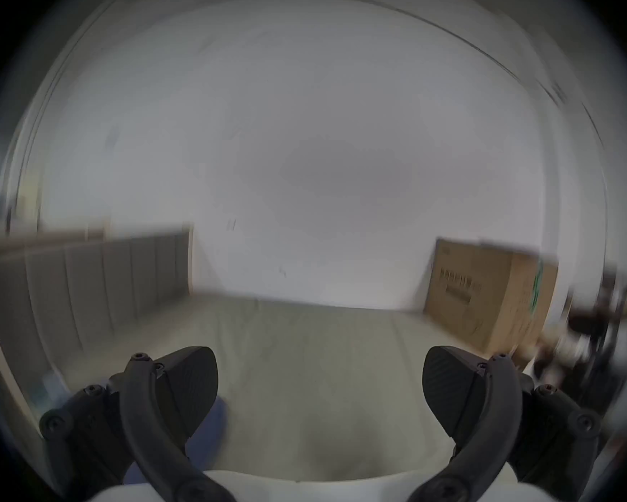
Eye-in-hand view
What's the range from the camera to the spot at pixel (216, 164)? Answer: About 1092 mm
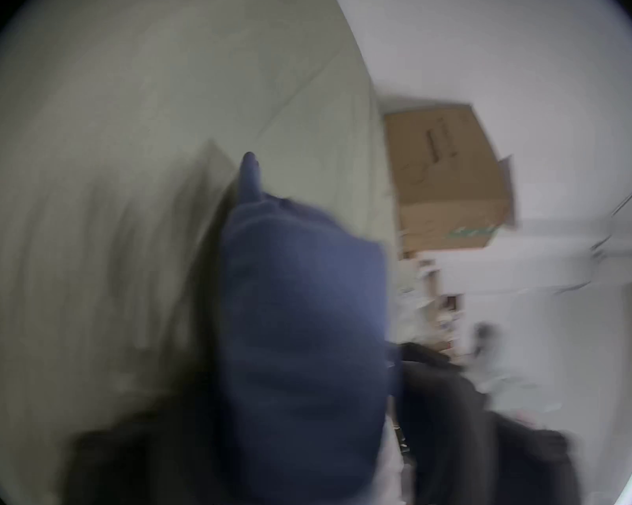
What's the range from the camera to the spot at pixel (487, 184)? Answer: About 676 mm
